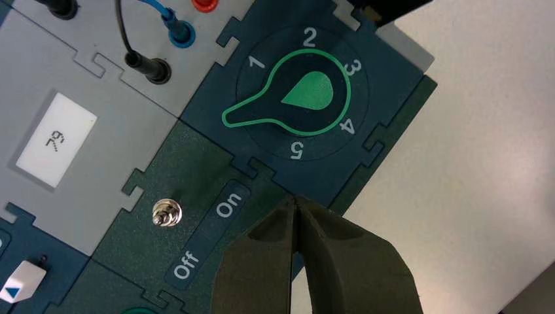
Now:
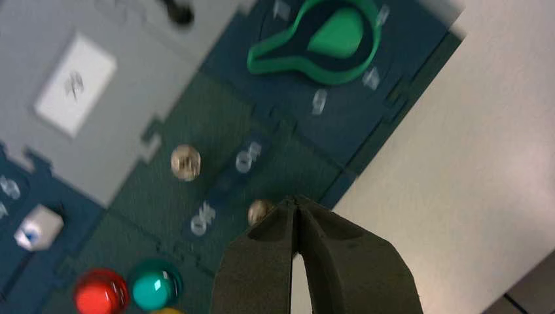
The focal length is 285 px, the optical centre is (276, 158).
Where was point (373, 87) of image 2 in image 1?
[349, 135]
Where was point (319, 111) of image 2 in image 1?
[297, 159]
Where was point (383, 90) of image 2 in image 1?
[359, 138]
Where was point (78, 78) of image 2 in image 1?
[59, 135]
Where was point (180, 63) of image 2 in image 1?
[159, 116]
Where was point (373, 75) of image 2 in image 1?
[348, 125]
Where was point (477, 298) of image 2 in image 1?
out of view
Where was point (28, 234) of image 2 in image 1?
[9, 287]
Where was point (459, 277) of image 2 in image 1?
[449, 302]
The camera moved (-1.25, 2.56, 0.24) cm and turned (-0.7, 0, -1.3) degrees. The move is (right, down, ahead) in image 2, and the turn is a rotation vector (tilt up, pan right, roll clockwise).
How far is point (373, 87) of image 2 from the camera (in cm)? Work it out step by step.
In image 1: (349, 135)
Lens distortion: small
Without the rotation = (349, 135) rotated by (0.7, 0, 1.3) degrees = (350, 133)
Parallax in y = 133 - 87 = 46 px
Pixels from centre = 133 - 158 = -25 px
Depth = (focal length × move down - pixels from centre × move ahead) / parallax = (285 × 2.56 - (-25) × 0.24) / 46 = (729.6 - (-6)) / 46 = 735.6 / 46 = 16.0 cm
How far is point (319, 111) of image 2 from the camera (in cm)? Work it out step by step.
In image 1: (297, 159)
Lens distortion: small
Without the rotation = (297, 159) rotated by (0.7, 0, 1.3) degrees = (297, 156)
Parallax in y = 156 - 111 = 45 px
Pixels from centre = 156 - 158 = -2 px
Depth = (focal length × move down - pixels from centre × move ahead) / parallax = (285 × 2.56 - (-2) × 0.24) / 45 = (729.6 - (-0.48)) / 45 = 730.08 / 45 = 16.2 cm
